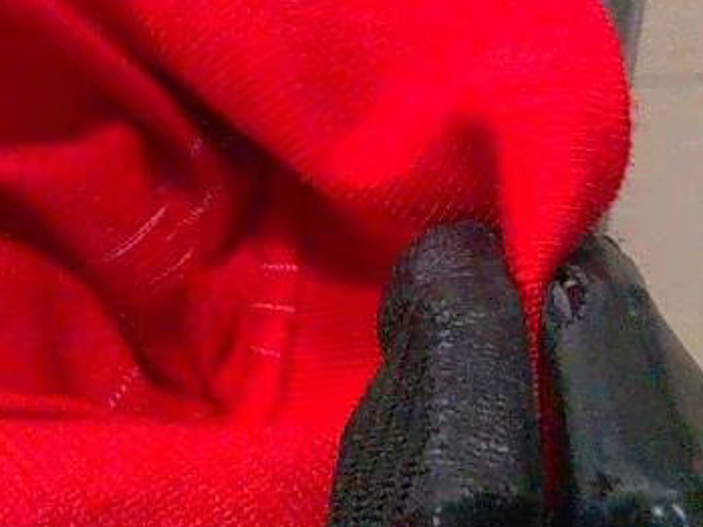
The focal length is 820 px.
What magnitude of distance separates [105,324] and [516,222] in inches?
2.87

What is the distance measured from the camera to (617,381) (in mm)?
65

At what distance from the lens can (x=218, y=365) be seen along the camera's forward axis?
0.423ft

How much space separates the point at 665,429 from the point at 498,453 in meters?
0.013

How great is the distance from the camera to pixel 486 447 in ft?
0.200

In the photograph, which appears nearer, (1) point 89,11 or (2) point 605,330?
(2) point 605,330

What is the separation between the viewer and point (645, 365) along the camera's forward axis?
0.216 feet

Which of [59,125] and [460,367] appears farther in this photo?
[59,125]

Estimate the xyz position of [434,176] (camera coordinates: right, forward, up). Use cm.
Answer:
(0.9, 9.0, 1.0)

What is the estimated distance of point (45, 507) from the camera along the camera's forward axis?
0.086m

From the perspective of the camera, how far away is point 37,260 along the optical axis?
0.396 ft

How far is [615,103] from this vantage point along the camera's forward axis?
81 millimetres

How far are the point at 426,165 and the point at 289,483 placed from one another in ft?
0.120

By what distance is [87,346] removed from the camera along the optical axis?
125 millimetres

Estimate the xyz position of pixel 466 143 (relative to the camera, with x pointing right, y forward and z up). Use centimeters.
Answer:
(1.2, 8.8, 1.3)

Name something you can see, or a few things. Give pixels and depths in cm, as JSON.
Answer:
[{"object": "red fabric", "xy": [160, 123], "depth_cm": 11.3}]
